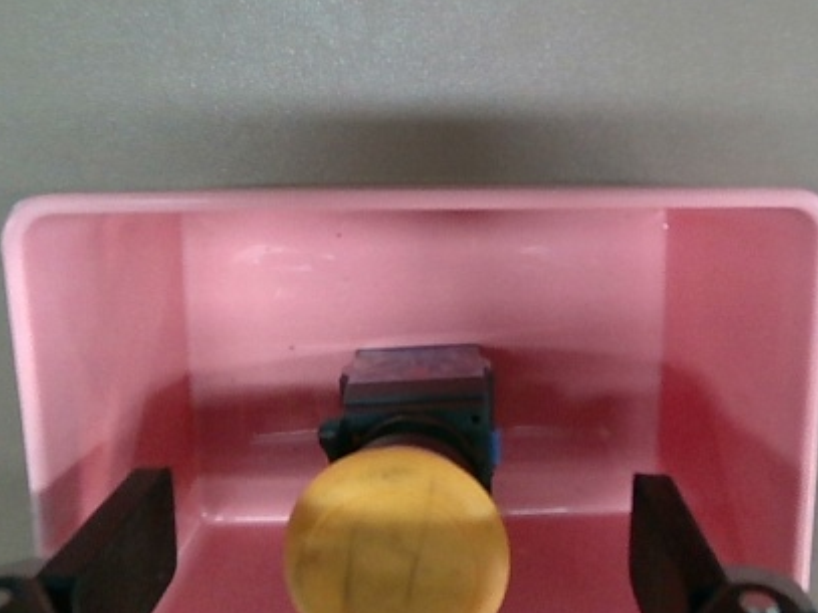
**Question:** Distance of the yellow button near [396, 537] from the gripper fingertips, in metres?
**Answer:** Approx. 0.038 metres.

